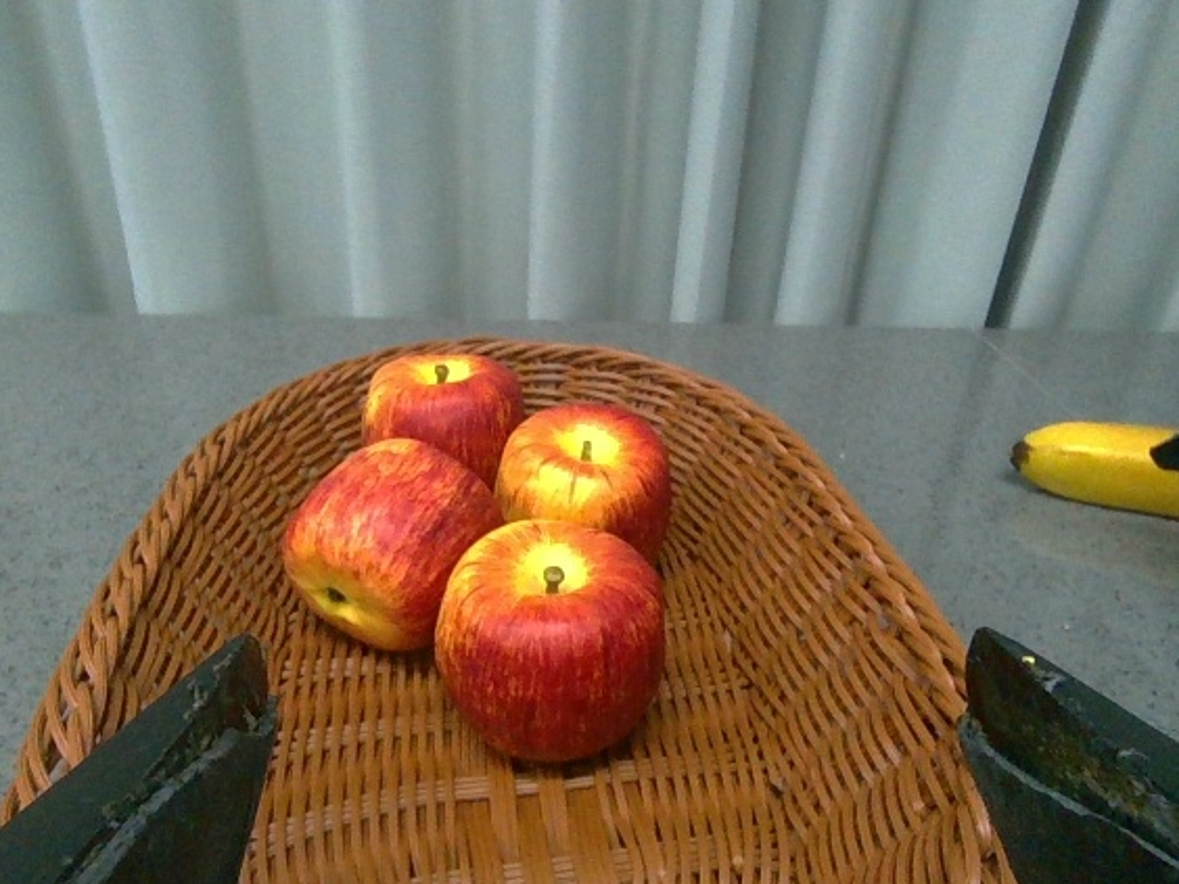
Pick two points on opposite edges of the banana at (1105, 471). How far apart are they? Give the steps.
Real size: about 3.9 cm
Endpoints: (1101, 504), (1111, 425)
Size in pixels = sqrt((1111 - 1101)^2 + (504 - 425)^2) = 80 px
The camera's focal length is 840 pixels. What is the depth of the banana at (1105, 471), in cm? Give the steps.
Distance from the camera = focal length * real size / size in pixels = 840 * 3.9 / 80 = 41.0 cm
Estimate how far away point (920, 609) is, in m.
0.237
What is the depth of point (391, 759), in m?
0.255
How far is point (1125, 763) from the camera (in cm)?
7.4
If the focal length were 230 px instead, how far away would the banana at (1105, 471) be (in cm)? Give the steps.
Distance from the camera = focal length * real size / size in pixels = 230 * 3.9 / 80 = 11.2 cm
